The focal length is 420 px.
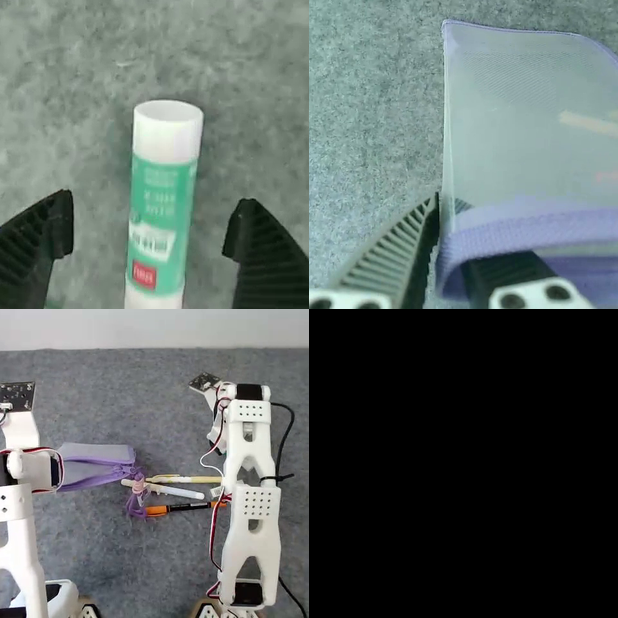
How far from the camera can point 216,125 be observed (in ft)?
0.46

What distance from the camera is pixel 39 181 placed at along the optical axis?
142mm

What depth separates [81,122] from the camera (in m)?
0.14

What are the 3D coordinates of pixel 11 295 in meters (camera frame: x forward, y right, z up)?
(0.088, -0.030, -0.030)

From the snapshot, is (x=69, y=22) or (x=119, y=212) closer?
(x=69, y=22)

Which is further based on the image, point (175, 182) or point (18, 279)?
point (175, 182)

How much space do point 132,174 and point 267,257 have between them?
47 mm

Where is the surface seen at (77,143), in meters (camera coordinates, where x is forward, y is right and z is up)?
(0.138, -0.026, 0.004)

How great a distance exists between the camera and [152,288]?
14.2 centimetres

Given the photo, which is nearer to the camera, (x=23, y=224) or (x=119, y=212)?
(x=23, y=224)

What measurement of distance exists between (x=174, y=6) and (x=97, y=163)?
56 millimetres

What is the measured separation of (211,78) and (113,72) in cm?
3.1

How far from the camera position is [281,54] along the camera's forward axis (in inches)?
5.29

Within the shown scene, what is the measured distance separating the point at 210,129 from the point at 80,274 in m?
0.07

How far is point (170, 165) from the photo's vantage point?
0.411ft

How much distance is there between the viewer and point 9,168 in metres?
0.14

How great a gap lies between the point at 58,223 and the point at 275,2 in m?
0.09

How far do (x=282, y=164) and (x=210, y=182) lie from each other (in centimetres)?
2.5

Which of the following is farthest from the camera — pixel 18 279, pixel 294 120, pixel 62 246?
pixel 294 120

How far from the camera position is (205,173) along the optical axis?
0.485ft

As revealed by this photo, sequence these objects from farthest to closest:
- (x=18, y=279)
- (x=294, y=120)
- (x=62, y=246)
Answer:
(x=294, y=120) > (x=62, y=246) > (x=18, y=279)

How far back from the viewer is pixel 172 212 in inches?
5.17

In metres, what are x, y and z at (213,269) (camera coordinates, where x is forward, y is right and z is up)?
(0.165, 0.022, -0.043)
